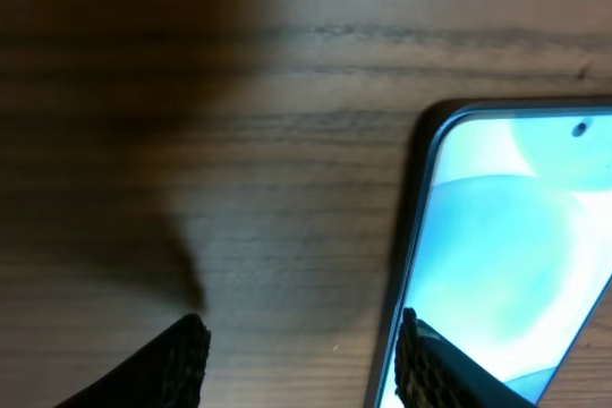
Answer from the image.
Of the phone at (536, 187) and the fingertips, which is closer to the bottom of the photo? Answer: The fingertips.
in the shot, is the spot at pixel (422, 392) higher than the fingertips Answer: No.
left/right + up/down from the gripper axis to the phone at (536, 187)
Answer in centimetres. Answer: 6.0 centimetres to the right / 3.5 centimetres up.
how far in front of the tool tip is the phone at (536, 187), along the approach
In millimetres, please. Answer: Roughly 15 millimetres.
